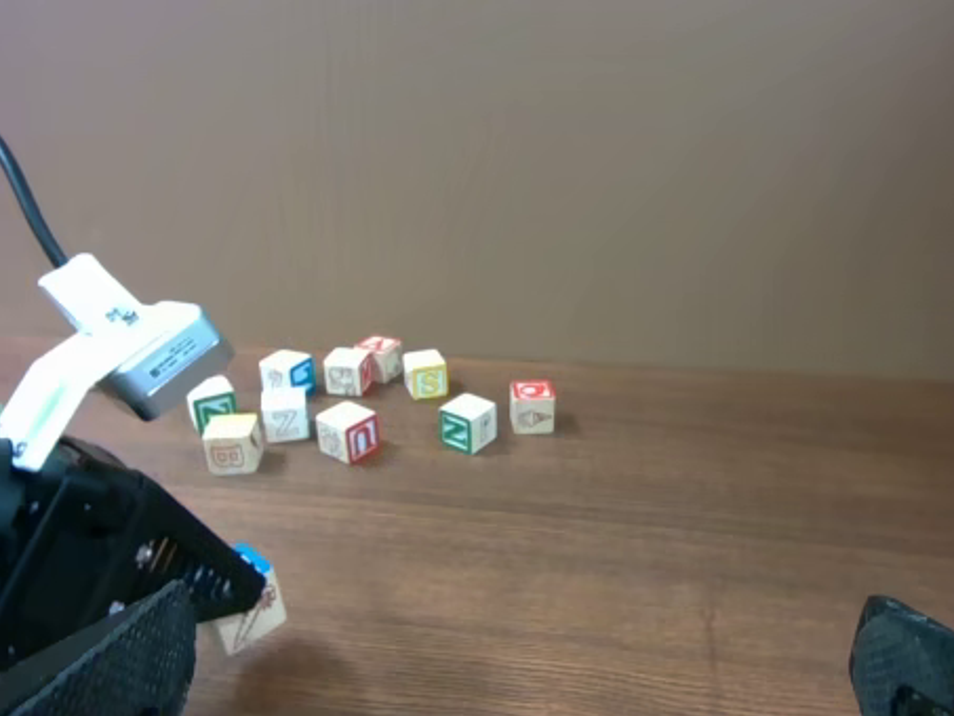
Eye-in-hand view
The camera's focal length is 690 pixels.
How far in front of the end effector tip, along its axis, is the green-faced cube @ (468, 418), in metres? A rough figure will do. Approx. 0.35 metres.
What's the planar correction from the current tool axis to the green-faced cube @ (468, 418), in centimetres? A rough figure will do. You'd move 4 centimetres left and 15 centimetres down.
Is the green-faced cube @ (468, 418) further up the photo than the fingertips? Yes.
